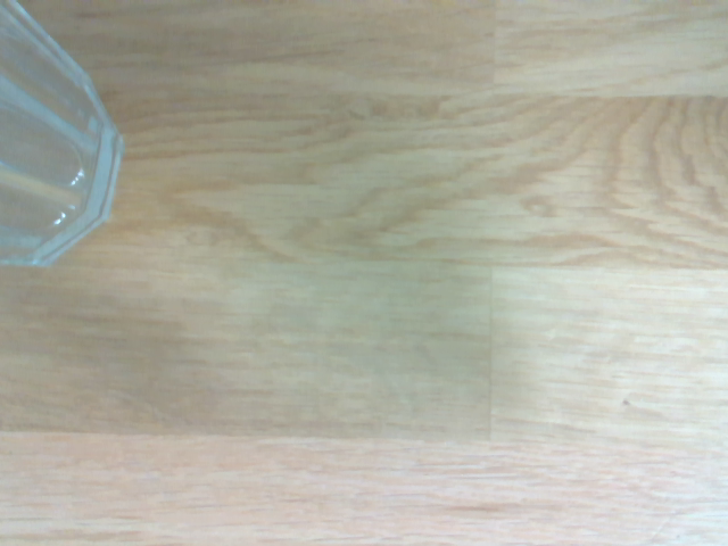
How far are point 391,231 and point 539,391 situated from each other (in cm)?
6.4

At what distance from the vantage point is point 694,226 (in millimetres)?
199

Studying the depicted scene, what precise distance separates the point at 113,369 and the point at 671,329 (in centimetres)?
16.5

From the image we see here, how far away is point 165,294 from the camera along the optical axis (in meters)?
0.208

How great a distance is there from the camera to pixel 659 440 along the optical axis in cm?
20.3

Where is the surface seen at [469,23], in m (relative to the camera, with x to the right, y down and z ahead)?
(0.030, -0.071, 0.203)

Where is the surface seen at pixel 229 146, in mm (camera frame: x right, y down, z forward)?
(-41, -36, 206)

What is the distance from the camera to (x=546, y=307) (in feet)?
0.669

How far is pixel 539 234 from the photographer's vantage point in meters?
0.204

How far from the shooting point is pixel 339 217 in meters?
0.206

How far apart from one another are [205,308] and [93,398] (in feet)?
0.140

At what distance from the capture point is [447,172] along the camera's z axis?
205 mm

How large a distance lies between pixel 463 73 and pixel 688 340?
0.334 feet

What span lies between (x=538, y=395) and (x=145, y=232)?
0.415ft

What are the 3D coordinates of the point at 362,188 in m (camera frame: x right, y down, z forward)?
(-0.001, -0.023, 0.206)

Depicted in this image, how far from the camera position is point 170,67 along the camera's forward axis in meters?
0.207

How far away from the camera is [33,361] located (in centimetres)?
20.8
